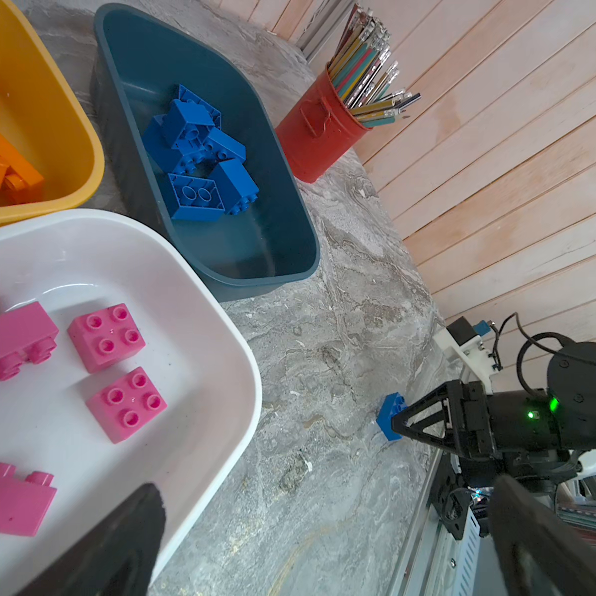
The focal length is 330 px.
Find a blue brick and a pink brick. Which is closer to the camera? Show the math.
Blue brick: at (237, 187), depth ≈ 33.8 cm
Pink brick: at (104, 332), depth ≈ 21.4 cm
Comparison: 21.4 < 33.8
Closer to the camera: pink brick
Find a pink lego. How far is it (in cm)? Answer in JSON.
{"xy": [2, 505], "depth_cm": 15.1}
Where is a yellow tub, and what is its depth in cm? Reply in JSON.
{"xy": [41, 120], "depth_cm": 21.7}
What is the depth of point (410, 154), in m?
0.711
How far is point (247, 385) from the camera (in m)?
0.233
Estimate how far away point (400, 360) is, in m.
0.512
